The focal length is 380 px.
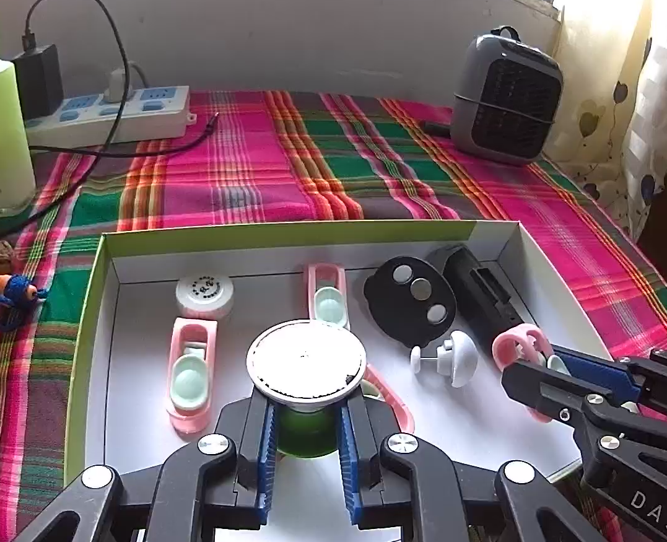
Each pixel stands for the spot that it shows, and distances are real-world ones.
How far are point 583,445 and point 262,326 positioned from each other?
147 mm

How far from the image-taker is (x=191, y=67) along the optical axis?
0.424 m

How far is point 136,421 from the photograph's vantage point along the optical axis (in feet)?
0.434

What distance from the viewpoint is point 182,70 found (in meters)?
0.422

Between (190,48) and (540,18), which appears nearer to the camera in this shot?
(190,48)

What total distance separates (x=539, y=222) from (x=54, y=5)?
60.4 centimetres

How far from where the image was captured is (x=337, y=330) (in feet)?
0.380

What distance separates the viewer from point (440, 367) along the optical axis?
0.166 m

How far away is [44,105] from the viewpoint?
25.3cm

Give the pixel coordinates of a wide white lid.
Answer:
(305, 362)

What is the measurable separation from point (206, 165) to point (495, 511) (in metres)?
0.276

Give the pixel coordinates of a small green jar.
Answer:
(305,435)

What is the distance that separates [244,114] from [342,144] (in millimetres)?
108

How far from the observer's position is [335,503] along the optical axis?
0.126m

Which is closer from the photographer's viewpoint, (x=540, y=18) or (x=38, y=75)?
(x=38, y=75)

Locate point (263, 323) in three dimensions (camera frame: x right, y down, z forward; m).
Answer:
(-0.033, 0.025, 0.180)

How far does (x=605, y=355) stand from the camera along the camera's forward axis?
0.524 feet

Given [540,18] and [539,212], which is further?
[540,18]

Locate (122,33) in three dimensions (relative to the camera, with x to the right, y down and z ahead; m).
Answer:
(-0.259, -0.303, 0.359)
